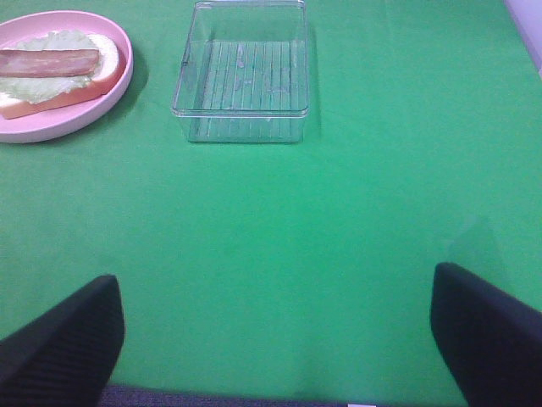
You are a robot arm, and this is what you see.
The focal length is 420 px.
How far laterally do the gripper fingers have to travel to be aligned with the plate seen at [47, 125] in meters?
Something like 0.215 m left.
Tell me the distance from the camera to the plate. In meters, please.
That's 0.424 m.
